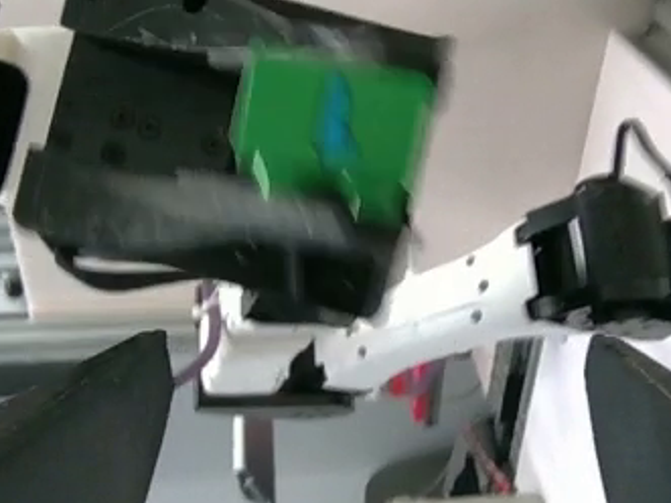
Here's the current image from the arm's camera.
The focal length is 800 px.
**What's nearer the camera in this picture, the spot at column 380, row 92 or the spot at column 467, row 282?**
spot at column 380, row 92

**The spot at column 303, row 394 and the spot at column 578, row 45: how much farther off is the second one in cm? Just the number.**
12.9

**Need depth of the spot at column 102, row 396 from the camera. Give it in cm. Just the number.**
12.1

**Quick one: depth of the spot at column 21, row 481 in cm? Just the number.**
9.7

**Please tell me the depth of the spot at column 193, row 145 as seen from the camera. Give it in cm. Just the number.**
20.9

**The spot at column 380, row 92 and the spot at column 467, row 282: distance in cm? Just the number.**
35.3

